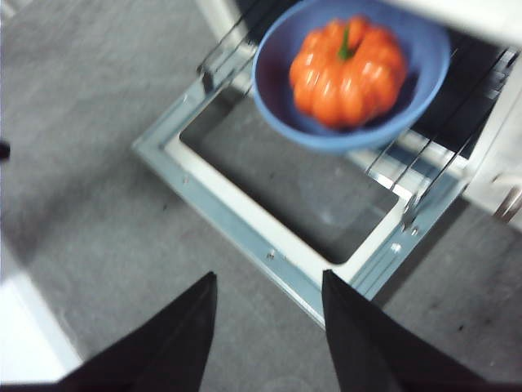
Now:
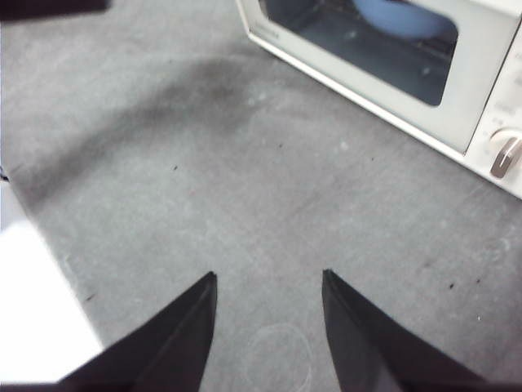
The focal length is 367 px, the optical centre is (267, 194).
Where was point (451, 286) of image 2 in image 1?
[460, 328]
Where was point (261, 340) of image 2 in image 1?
out of view
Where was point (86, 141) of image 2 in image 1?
[70, 182]
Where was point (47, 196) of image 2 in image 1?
[37, 246]
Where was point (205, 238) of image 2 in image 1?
hidden
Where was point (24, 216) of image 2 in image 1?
[17, 269]
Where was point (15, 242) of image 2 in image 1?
[11, 299]
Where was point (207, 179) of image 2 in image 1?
[199, 218]
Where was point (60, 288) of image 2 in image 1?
[60, 347]
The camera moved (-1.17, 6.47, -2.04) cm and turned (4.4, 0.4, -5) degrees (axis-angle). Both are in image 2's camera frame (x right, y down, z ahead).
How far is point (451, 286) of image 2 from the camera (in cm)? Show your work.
Match in image 1: (460, 328)
Lens distortion: small
Corrected for the turn = (460, 328) rotated by (-4.4, -0.4, 5) degrees = (449, 377)
Parallax in y = 377 − 286 = 91 px
Pixels from centre = 377 − 194 = 183 px
Depth = (focal length × move down − pixels from centre × move ahead) ÷ parallax = (367 × 6.47 − 183 × (-2.04)) ÷ 91 = (2374.49 − (-373.32)) ÷ 91 = 2747.81 ÷ 91 = 30.2 cm
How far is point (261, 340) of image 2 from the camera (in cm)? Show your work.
Match in image 1: out of view, so can't triangulate
Estimated depth ≈ 30.9 cm
